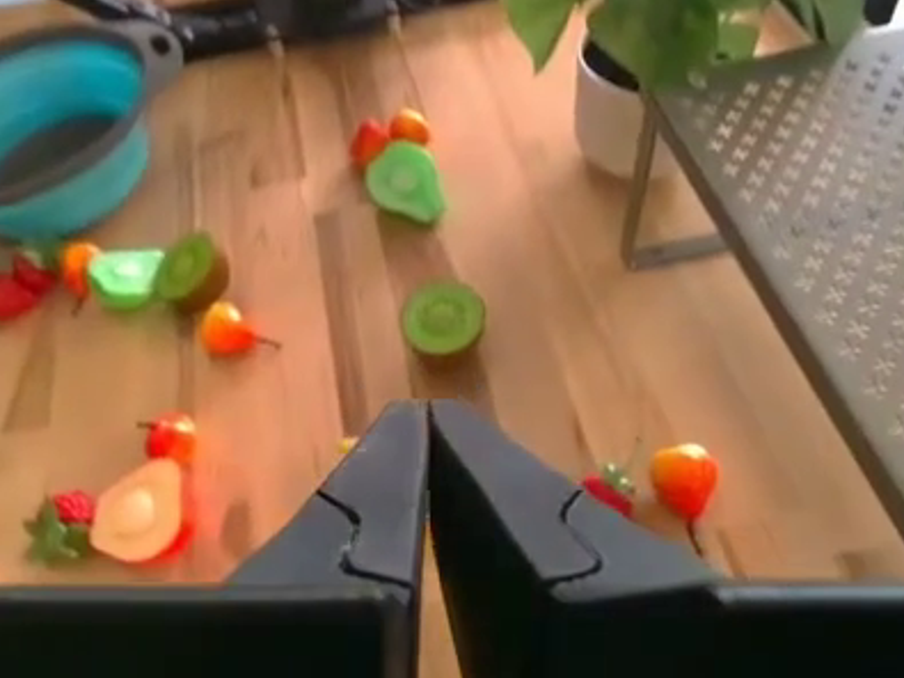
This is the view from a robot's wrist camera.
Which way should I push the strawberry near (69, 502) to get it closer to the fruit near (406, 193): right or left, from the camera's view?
right
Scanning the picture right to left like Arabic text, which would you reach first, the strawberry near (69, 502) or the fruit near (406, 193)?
the fruit
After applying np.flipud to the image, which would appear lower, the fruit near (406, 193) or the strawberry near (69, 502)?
the fruit
